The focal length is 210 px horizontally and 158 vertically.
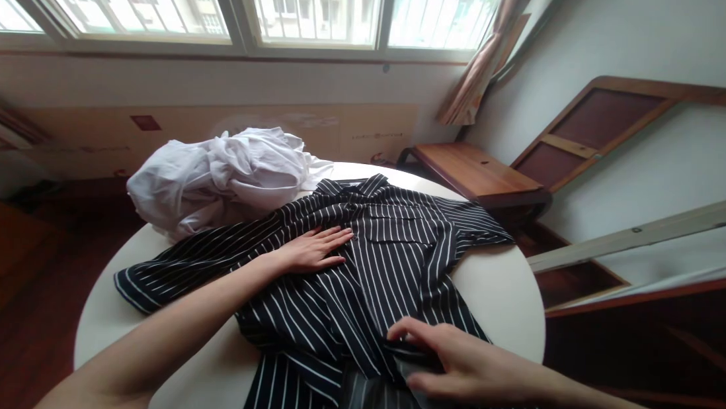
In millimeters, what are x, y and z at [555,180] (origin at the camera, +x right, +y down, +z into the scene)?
(956, -153, 1119)

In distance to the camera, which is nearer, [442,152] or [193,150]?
[193,150]

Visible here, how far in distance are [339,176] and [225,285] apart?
46.3cm

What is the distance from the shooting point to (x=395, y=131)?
1560 millimetres

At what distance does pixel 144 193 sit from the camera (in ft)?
1.152

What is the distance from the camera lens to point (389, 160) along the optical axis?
171.6 centimetres

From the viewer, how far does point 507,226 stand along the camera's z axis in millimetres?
1357

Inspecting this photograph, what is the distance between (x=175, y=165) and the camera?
0.387 metres

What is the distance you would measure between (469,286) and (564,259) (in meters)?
0.927

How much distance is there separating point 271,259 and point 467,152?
1447 mm

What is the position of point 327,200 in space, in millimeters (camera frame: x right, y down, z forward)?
(-88, -12, 500)

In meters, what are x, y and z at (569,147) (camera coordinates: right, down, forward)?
(0.984, -0.358, 1.091)

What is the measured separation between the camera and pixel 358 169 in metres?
0.678

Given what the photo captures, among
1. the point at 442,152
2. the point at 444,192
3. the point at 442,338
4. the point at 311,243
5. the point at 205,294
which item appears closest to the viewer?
the point at 442,338

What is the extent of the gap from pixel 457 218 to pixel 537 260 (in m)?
0.740

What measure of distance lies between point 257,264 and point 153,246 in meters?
0.274

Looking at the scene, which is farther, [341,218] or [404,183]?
[404,183]

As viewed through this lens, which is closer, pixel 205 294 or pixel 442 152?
pixel 205 294

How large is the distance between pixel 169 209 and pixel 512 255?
2.144ft

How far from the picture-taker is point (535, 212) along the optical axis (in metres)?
1.227

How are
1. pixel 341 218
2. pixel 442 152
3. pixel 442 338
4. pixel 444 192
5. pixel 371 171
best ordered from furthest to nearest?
pixel 442 152
pixel 371 171
pixel 444 192
pixel 341 218
pixel 442 338

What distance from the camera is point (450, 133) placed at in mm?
1718

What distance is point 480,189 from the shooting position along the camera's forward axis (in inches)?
42.13
